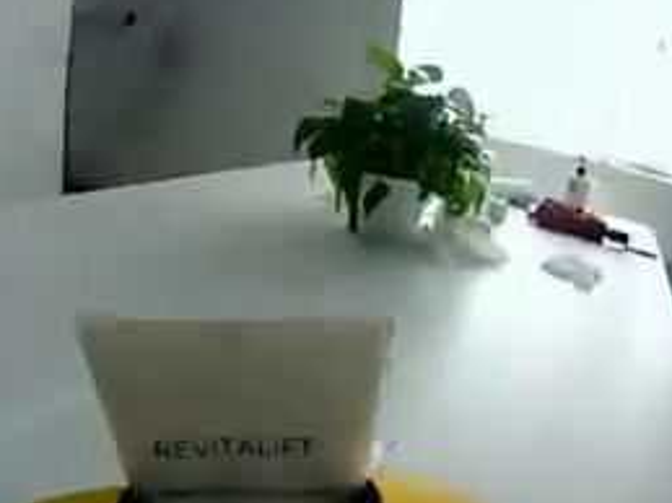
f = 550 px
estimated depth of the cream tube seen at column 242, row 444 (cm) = 9.6
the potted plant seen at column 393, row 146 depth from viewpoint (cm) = 96.4
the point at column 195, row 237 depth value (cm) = 91.8
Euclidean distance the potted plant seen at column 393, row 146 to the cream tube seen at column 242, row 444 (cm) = 90.4
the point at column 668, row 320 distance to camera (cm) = 86.0
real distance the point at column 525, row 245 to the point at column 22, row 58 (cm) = 258.1
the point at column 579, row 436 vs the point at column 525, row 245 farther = point at column 525, row 245
